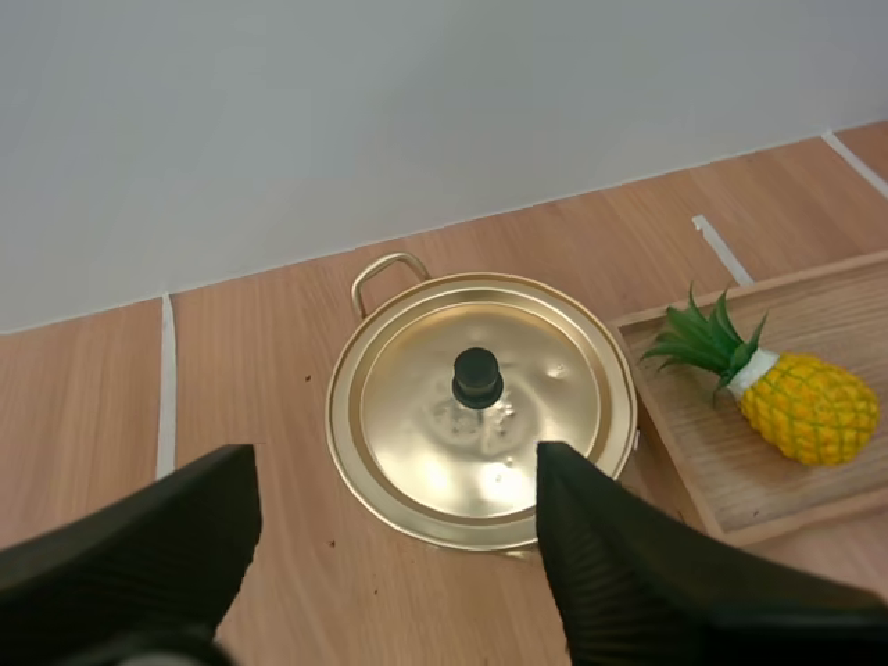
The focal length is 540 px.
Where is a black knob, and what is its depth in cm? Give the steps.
Position in the image: (476, 375)
Edge pixels: (477, 347), (477, 410)
Size in the image = 410 - 347 = 63 px
Real size: about 3.5 cm
Distance from the camera = focal length * real size / size in the image = 540 * 3.5 / 63 = 30.0 cm
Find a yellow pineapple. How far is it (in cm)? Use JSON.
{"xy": [792, 394], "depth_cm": 29.8}
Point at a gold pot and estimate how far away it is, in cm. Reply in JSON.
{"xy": [480, 404], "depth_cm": 29.1}
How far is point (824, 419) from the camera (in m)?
0.291
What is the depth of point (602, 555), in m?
0.076
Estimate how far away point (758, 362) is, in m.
0.312
